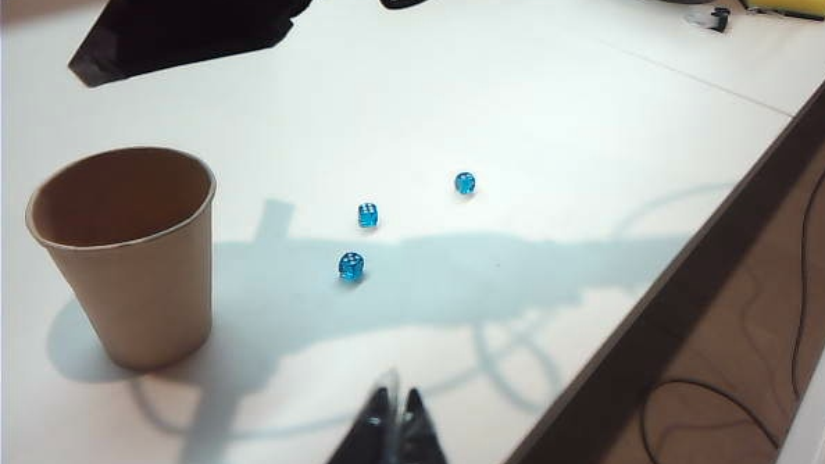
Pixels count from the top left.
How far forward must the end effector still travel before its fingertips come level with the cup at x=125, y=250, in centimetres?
That'd be 14.2 centimetres.
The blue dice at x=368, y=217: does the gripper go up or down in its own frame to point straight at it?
It's down.
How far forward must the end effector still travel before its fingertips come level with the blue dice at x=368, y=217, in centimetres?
That'd be 28.3 centimetres.
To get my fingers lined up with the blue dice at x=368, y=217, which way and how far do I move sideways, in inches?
It comes to 2.0 inches left.
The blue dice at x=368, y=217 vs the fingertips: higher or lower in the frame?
The blue dice at x=368, y=217 is higher in the frame.
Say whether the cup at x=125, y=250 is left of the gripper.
Yes.
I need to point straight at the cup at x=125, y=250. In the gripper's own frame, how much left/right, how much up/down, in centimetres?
It's 12.7 centimetres left and 7.8 centimetres down.
